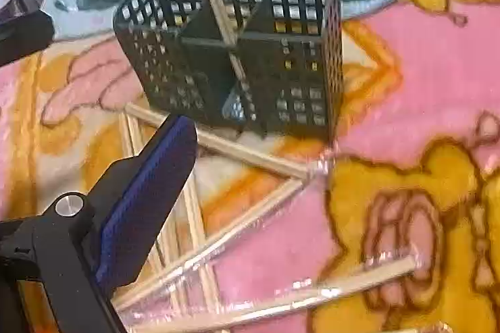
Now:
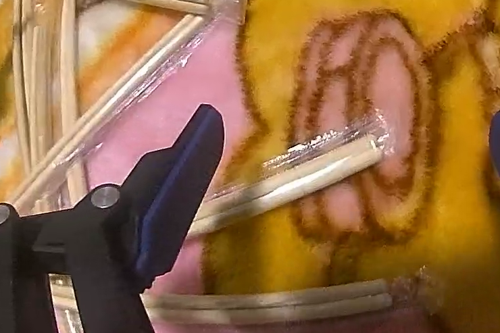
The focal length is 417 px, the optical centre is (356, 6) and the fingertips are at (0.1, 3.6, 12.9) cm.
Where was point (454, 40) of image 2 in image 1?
[457, 207]
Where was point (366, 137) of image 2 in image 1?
[406, 257]
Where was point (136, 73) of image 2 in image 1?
[256, 213]
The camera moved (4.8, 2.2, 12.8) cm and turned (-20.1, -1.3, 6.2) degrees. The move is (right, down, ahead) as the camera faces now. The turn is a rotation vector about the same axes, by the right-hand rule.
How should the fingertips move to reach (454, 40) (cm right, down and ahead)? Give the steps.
Match in image 1: (457, 207)
Lens distortion: too large to triangulate
Estimated depth ≈ 16.8 cm
Right of the camera = (x - centre x) × depth / focal length = (454 - 356) × 16.8 / 417 = 3.9 cm
Down from the camera = (y - centre y) × depth / focal length = (40 - 6) × 16.8 / 417 = 1.4 cm
From the fingertips = (right, down, depth) - fingertips = (3.9, 1.4, 16.8) - (0.1, 3.6, 12.9) = (3.8, -2.2, 3.9) cm
Is that point where the fingertips would close? no
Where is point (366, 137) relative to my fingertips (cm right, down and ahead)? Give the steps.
Match in image 1: (406, 257)
Lens distortion: too large to triangulate
Estimated depth ≈ 14.6 cm
Right of the camera ≈ 0.4 cm
Down from the camera ≈ 4.8 cm
From the fingertips = (right, down, depth) - fingertips = (0.4, 4.8, 14.6) - (0.1, 3.6, 12.9) = (0.3, 1.2, 1.7) cm
Is that point where the fingertips would close? maybe
